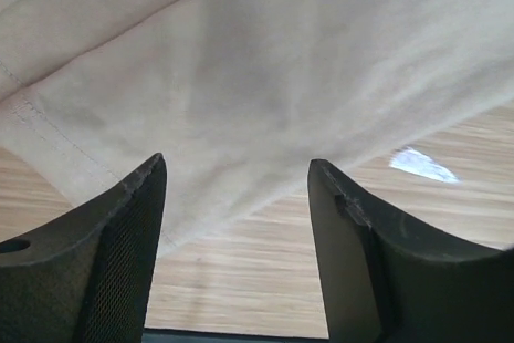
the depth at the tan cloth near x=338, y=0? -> About 5.8 inches.
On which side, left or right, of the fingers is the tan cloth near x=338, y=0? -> Right.
